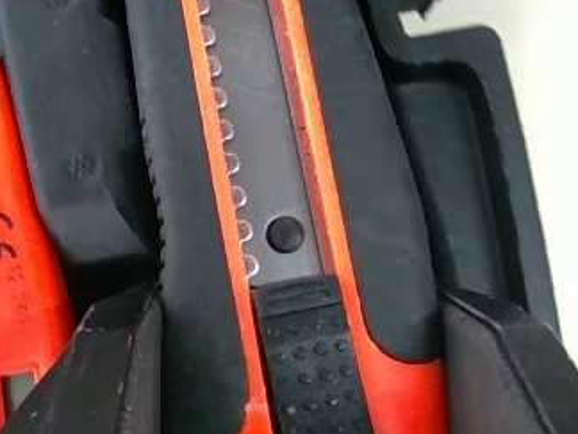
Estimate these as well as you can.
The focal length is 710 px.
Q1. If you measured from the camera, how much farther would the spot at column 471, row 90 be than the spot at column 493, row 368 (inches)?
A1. 0.9 in

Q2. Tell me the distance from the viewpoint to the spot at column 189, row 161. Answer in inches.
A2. 4.0 in

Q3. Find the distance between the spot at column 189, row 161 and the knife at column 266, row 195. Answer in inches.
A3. 0.5 in

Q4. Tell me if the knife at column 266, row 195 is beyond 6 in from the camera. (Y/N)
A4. N

